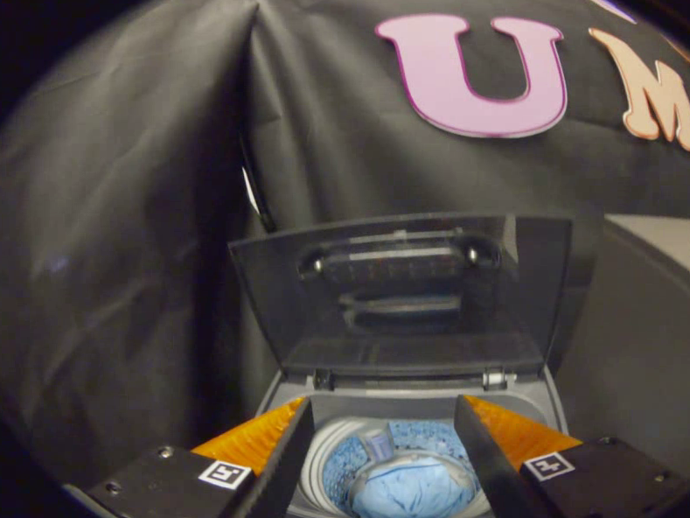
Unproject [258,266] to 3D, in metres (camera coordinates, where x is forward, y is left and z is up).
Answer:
(0.294, 0.092, -0.007)

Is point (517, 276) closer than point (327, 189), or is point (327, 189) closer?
point (517, 276)

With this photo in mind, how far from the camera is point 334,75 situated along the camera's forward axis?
38.7cm

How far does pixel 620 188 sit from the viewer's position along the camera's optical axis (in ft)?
1.03

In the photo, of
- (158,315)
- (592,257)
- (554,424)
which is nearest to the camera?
(554,424)

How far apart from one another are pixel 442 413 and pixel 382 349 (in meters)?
0.12

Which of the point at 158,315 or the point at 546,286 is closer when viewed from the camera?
the point at 546,286

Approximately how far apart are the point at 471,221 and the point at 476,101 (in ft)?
0.96

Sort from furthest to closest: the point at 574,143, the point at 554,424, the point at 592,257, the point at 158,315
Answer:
the point at 592,257
the point at 574,143
the point at 158,315
the point at 554,424

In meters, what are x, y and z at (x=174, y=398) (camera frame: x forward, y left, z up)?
(0.262, 0.217, -0.181)

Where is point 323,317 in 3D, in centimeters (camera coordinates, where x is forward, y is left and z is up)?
(30.5, 2.5, -7.2)

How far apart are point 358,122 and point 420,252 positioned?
314 millimetres

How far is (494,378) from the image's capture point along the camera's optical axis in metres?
0.27

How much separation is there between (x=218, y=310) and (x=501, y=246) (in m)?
0.37

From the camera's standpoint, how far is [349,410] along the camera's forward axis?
1.015 ft

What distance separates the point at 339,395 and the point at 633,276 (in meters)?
0.35

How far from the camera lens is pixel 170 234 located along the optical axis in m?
0.30

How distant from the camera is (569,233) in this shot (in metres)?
0.20

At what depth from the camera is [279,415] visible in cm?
11.9

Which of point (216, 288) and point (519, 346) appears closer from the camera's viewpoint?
point (519, 346)

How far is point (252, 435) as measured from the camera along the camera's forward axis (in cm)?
9.6

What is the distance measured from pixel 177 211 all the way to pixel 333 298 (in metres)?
0.23

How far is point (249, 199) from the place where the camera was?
0.49 metres
